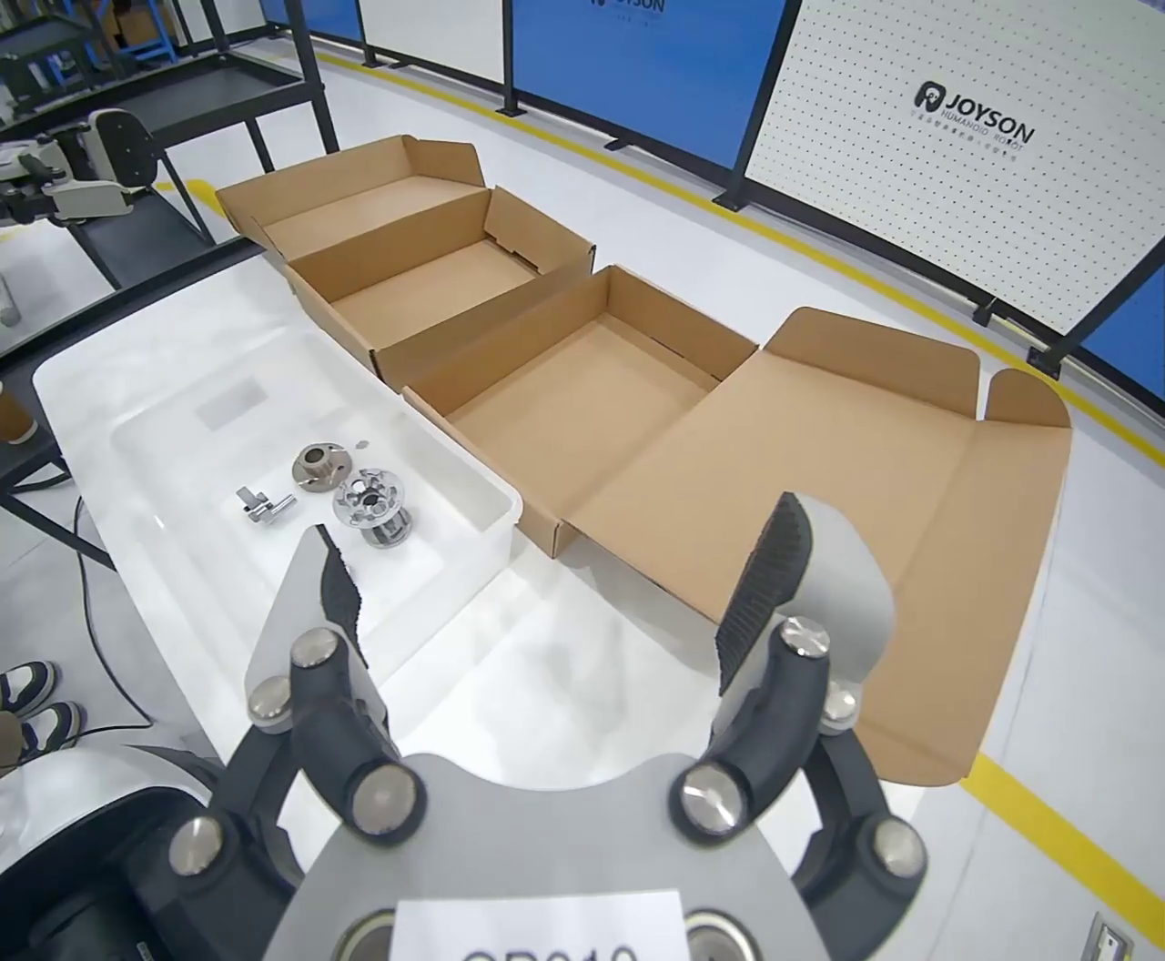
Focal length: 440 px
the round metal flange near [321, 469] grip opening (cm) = 5.6
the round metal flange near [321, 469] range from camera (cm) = 41.6
